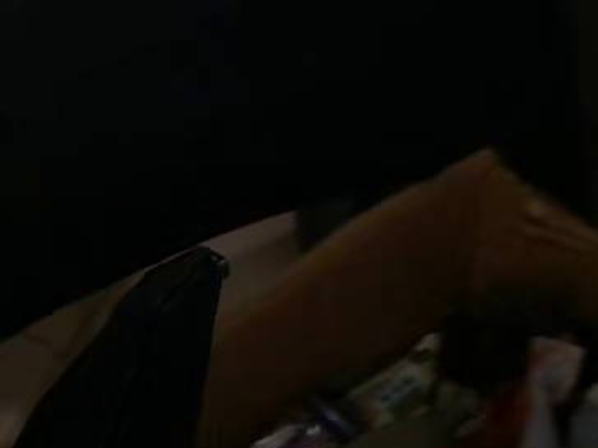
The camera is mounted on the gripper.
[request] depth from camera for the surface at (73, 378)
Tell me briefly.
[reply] About 3.2 inches from the camera.
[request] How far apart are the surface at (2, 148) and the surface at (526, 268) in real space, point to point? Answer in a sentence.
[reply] The distance is about 12.1 inches.
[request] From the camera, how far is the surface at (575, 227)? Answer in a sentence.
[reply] I'd estimate 14.7 inches.
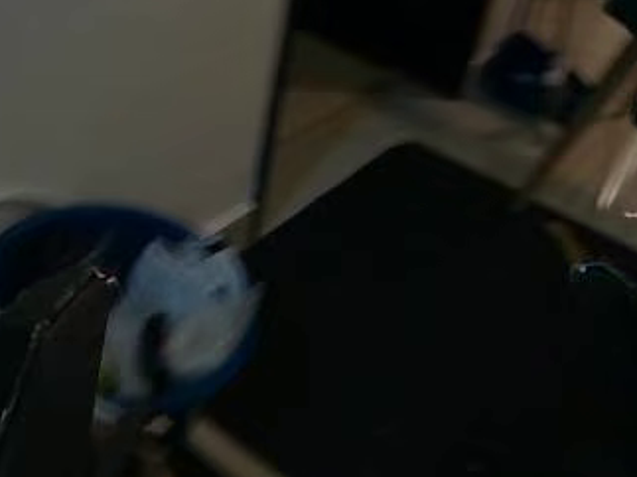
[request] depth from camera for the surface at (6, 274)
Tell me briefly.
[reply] About 31.6 inches from the camera.
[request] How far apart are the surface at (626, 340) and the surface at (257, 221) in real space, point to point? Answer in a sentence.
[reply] The distance is about 48.2 inches.
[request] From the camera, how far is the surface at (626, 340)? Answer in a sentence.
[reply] I'd estimate 3.9 inches.
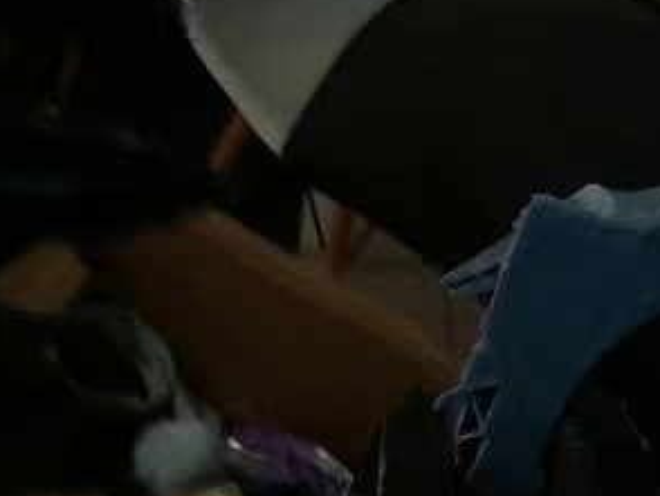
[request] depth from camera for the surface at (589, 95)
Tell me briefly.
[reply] About 16.9 inches from the camera.
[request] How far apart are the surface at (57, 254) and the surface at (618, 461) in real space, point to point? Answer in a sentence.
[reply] The distance is about 18.1 inches.
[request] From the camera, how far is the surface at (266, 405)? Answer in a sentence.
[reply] I'd estimate 18.9 inches.
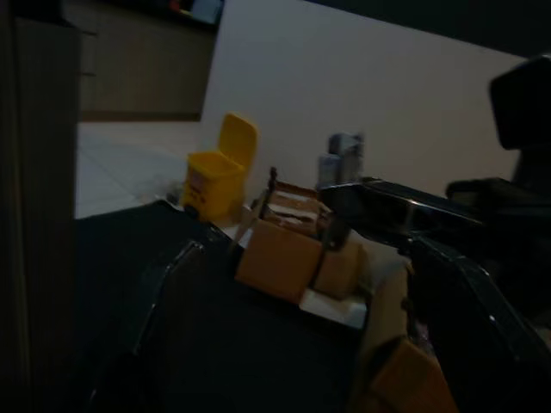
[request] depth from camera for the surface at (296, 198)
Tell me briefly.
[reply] About 49.7 inches from the camera.
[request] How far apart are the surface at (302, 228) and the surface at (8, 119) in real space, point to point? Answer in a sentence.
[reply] The distance is about 37.4 inches.
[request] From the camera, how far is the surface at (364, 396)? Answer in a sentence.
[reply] I'd estimate 34.9 inches.
